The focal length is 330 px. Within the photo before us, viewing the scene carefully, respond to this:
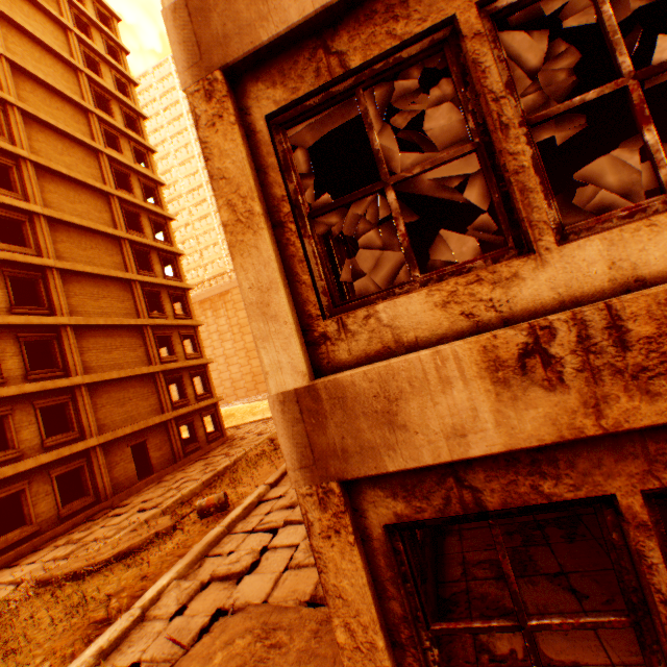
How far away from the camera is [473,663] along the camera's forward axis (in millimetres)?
3188

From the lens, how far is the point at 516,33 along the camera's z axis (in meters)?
3.19

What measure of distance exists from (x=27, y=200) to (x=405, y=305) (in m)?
23.0

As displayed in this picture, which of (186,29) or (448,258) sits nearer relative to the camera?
(186,29)

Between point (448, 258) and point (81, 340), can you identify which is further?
point (81, 340)

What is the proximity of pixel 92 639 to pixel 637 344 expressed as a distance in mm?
8123

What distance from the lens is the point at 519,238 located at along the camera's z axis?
80.4 inches

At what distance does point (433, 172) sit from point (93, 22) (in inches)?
1373

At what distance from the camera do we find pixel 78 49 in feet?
75.4

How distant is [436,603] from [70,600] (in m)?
7.77

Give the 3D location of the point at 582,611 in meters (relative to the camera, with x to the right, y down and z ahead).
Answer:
(2.52, 2.82, 3.39)

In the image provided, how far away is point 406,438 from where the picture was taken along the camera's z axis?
2082 mm

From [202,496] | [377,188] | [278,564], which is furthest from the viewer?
[202,496]

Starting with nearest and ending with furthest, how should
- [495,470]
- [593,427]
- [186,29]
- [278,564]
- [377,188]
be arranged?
[593,427] → [495,470] → [377,188] → [186,29] → [278,564]

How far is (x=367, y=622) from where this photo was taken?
7.16ft

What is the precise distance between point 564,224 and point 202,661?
39.0ft

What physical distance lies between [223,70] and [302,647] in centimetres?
566

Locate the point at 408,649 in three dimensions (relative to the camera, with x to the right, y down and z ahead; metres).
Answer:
(0.50, 2.12, 2.23)

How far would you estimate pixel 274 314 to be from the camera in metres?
2.32

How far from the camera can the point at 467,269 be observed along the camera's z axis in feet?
6.98

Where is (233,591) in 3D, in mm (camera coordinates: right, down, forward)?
(-1757, 4553, 5887)

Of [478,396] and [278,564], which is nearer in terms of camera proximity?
[478,396]

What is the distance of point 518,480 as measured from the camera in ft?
6.63
